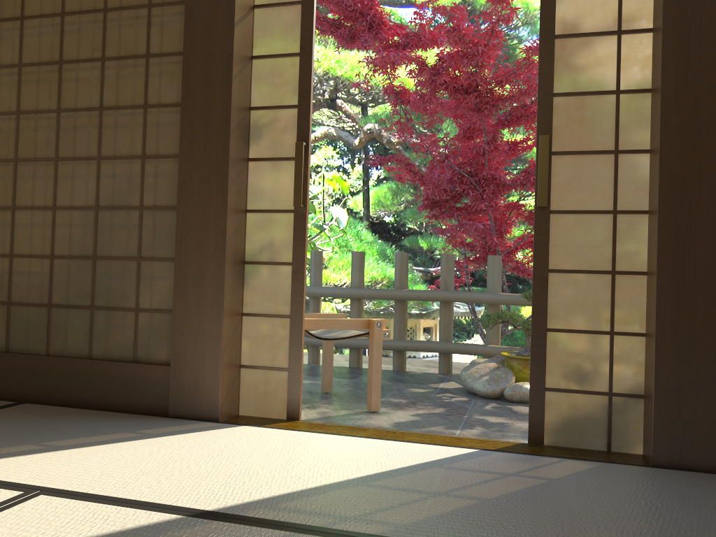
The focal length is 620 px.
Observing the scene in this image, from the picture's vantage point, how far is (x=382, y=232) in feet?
29.3

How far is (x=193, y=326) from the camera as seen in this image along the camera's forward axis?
2837 mm

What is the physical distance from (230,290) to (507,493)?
1527mm

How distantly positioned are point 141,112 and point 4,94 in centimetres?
85

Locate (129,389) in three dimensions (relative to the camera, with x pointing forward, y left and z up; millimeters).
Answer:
(2966, 1092, -577)

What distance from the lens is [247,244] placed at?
3000mm

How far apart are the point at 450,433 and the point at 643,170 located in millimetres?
1557

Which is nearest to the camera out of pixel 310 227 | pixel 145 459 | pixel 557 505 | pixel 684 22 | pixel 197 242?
pixel 557 505

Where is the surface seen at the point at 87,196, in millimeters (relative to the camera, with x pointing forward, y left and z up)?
(3120, 1363, 364)

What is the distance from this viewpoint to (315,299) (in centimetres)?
561

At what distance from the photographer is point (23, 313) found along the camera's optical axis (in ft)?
10.5

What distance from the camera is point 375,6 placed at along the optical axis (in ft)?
19.9

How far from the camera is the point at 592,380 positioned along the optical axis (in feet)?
8.43

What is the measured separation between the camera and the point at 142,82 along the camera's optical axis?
306 cm

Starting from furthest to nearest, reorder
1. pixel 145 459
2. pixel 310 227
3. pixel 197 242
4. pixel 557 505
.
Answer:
pixel 310 227 > pixel 197 242 > pixel 145 459 > pixel 557 505

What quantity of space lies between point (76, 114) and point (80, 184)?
363 mm

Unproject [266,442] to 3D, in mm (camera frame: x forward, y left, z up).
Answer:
(2450, 363, -686)

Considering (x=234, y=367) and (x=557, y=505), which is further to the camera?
(x=234, y=367)

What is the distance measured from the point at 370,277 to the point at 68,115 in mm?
6059

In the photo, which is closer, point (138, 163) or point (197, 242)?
point (197, 242)

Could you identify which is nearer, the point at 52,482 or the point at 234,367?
the point at 52,482

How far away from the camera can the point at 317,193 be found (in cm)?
892

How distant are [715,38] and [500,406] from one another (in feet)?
7.87
